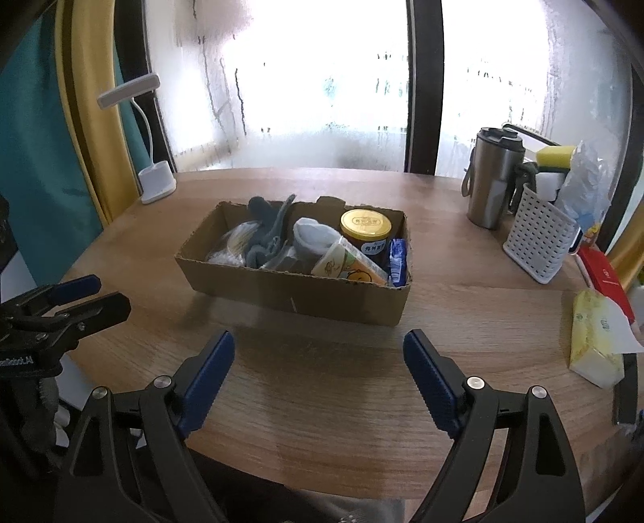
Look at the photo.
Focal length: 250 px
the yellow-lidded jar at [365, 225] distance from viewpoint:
267 mm
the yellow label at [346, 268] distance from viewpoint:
232 mm
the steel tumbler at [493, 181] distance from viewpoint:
305 mm
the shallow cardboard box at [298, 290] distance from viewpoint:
237 mm
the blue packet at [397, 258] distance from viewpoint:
238 mm
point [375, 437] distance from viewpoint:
171 mm
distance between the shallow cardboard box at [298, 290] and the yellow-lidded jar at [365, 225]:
102 mm
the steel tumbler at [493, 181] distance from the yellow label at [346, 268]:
292 mm
